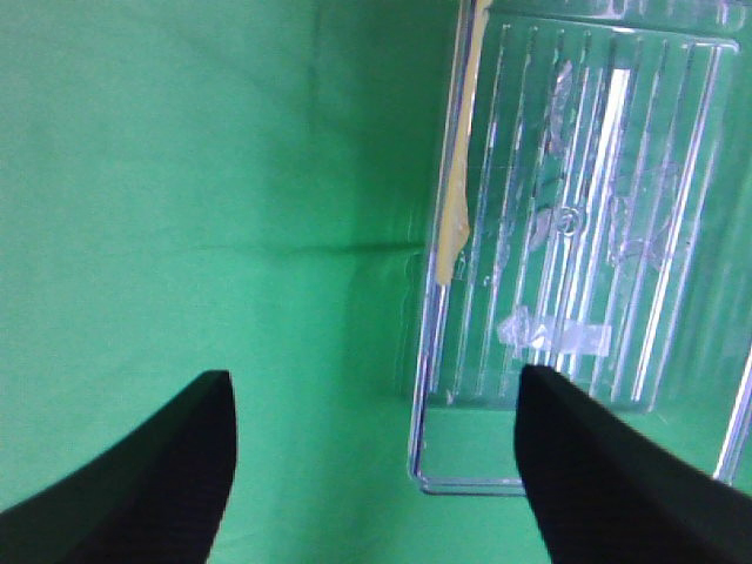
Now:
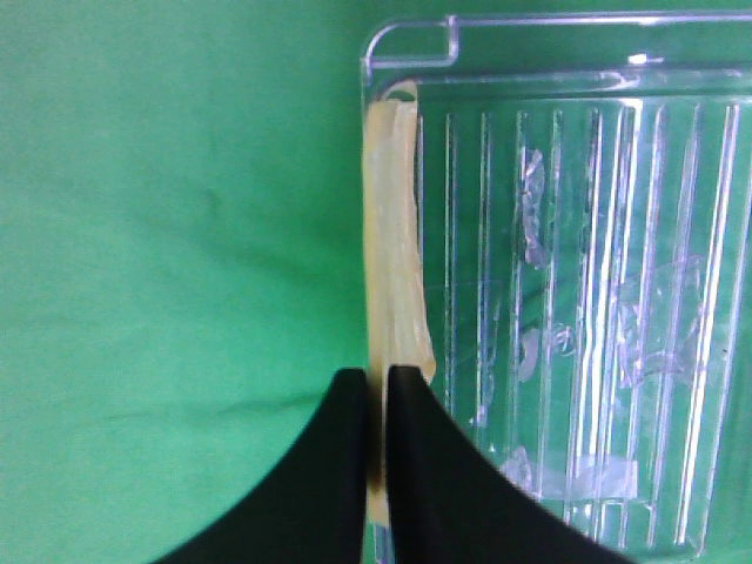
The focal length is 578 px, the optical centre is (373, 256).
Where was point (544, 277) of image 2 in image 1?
[560, 168]
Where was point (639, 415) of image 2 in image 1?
[617, 289]
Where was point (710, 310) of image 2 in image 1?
[681, 209]
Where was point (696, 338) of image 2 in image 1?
[667, 232]
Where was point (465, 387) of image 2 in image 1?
[487, 252]
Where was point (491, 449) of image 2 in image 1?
[500, 305]
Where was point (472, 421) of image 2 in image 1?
[488, 281]
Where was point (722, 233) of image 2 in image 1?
[697, 147]
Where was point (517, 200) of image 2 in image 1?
[548, 101]
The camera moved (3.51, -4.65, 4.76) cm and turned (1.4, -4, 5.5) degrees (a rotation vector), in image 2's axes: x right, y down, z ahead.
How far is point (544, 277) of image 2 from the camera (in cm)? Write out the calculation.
Match in image 1: (560, 168)
Lens distortion: small
Without the rotation = (560, 168) rotated by (-1.4, 4, -5.5) degrees = (596, 161)
Shift in y = 161 - 277 = -116 px
Pixels from centre = 161 - 256 = -95 px
Depth = (focal length * move down - pixels from centre * move ahead) / shift = (578 * (-4.65) - (-95) * 4.76) / (-116) = (-2687.7 - (-452.2)) / (-116) = -2235.5 / (-116) = 19.3 cm
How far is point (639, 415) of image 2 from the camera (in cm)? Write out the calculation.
Match in image 1: (617, 289)
Lens distortion: small
Without the rotation = (617, 289) rotated by (-1.4, 4, -5.5) degrees = (669, 278)
Shift in y = 278 - 415 = -137 px
Pixels from centre = 278 - 256 = 22 px
Depth = (focal length * move down - pixels from centre * move ahead) / shift = (578 * (-4.65) - 22 * 4.76) / (-137) = (-2687.7 - 104.72) / (-137) = -2792.42 / (-137) = 20.4 cm
